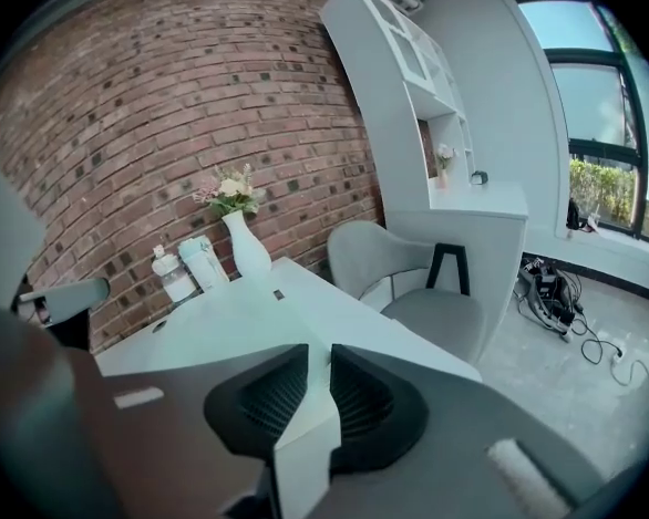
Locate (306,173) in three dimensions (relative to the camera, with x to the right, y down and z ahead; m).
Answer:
(-0.071, -0.340, 0.613)

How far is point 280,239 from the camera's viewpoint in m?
0.617

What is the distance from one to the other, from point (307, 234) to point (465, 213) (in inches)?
23.63

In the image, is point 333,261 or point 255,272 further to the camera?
point 333,261

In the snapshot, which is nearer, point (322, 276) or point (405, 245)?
point (405, 245)

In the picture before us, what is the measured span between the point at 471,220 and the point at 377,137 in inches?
20.07

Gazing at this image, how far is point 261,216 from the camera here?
22.11 inches

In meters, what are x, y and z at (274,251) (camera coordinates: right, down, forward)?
(-0.189, -0.029, 0.612)

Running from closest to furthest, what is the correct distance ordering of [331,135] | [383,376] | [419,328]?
1. [383,376]
2. [419,328]
3. [331,135]

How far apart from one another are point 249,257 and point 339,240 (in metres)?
0.310

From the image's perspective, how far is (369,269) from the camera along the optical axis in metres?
0.639

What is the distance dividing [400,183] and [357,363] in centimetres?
76.0

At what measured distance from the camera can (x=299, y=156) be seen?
0.583m

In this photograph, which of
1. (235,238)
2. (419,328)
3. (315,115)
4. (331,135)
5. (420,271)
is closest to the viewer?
(235,238)

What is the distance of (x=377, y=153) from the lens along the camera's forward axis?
0.669 m

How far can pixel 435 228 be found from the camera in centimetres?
60.6

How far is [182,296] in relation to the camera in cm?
37.0

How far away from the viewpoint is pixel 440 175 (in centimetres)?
97.8

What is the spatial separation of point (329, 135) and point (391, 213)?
455mm

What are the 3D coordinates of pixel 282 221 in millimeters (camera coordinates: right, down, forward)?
(-155, -142, 607)

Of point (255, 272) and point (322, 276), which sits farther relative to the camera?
point (322, 276)

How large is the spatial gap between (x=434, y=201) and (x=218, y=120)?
899 millimetres

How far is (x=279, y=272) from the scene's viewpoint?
1.522ft
